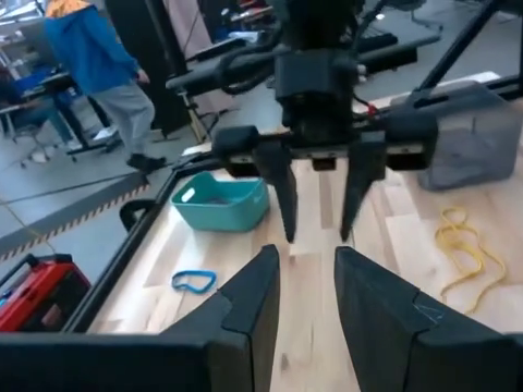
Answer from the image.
Query: Imagine wiping the image blank with a sideways stroke beginning at the right border. Does the grey basket at (496, 130) vanish ahead of the centre point?
Result: Yes.
Query: If one sentence says the grey basket at (496, 130) is not left of centre and another says the grey basket at (496, 130) is not right of centre, which sentence is wrong, the second or the first?
Result: The second.
